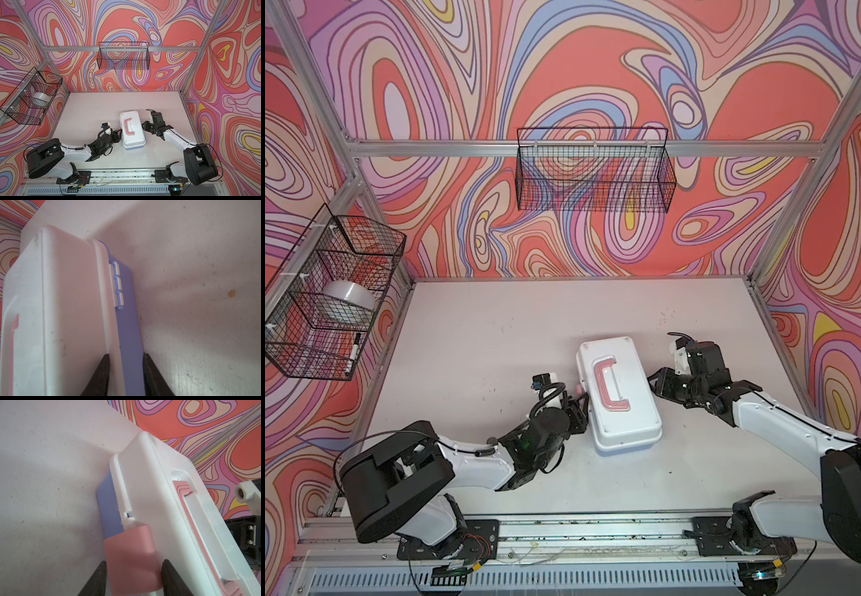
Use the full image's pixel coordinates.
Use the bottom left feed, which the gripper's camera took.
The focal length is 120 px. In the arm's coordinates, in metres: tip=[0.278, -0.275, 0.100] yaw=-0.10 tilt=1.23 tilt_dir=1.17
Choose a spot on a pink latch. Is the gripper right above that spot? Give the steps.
Pink latch: at (129, 543)
Going straight down, the gripper lands at: (133, 568)
Offset right in the picture ≈ -0.006 m
Offset up in the picture ≈ 0.018 m
Picture right, in the arm's axes = (cos(yaw), sin(yaw)) = (cos(-0.10), sin(-0.10)) = (0.995, -0.100)
Picture up, in the arm's axes = (-sin(yaw), cos(yaw)) = (0.100, 0.995)
Move = offset right * picture right + offset up * picture up = -0.006 * (0.995, -0.100) + 0.018 * (0.100, 0.995) = (-0.004, 0.019) m
Goal = tip + move = (0.278, -0.275) + (-0.004, 0.019) = (0.274, -0.256) m
Length of the move = sqrt((-0.004)^2 + 0.019^2) = 0.019 m
Lined up (within 0.02 m)? 0.019 < 0.02, so yes
